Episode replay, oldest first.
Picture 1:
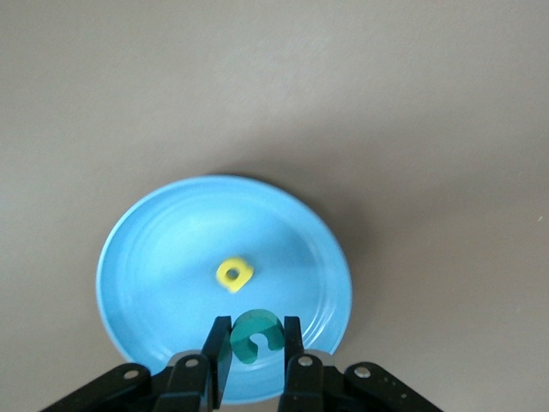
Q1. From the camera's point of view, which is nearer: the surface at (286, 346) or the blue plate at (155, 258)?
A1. the surface at (286, 346)

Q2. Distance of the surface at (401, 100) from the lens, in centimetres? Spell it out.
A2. twenty-four centimetres

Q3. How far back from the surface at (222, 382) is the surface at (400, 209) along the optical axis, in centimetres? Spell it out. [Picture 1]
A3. thirteen centimetres

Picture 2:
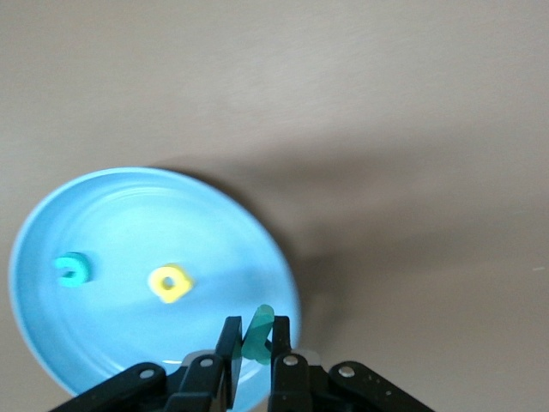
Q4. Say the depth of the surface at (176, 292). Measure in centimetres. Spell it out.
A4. twenty-three centimetres

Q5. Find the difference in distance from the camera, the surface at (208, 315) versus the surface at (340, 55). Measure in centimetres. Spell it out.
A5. four centimetres

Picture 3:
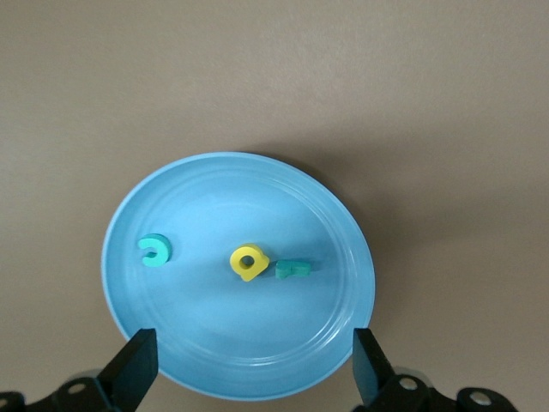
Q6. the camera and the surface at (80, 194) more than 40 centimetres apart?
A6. no

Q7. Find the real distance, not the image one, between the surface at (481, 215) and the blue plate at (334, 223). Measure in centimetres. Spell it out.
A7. eleven centimetres

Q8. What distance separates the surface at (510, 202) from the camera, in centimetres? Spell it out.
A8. twenty-three centimetres

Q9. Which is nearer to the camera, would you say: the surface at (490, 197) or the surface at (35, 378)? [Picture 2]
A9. the surface at (490, 197)

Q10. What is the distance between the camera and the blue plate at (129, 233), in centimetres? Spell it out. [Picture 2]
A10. twenty-three centimetres

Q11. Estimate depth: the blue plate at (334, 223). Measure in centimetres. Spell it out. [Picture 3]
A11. twenty-three centimetres

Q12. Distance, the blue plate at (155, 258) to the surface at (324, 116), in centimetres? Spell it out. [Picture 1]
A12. seventeen centimetres

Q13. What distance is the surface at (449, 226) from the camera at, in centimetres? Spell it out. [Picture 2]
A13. twenty-two centimetres

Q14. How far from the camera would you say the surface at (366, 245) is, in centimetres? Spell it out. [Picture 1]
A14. twenty-seven centimetres

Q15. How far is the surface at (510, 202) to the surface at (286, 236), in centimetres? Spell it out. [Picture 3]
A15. sixteen centimetres

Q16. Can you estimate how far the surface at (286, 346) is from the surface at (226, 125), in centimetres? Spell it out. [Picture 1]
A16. seventeen centimetres

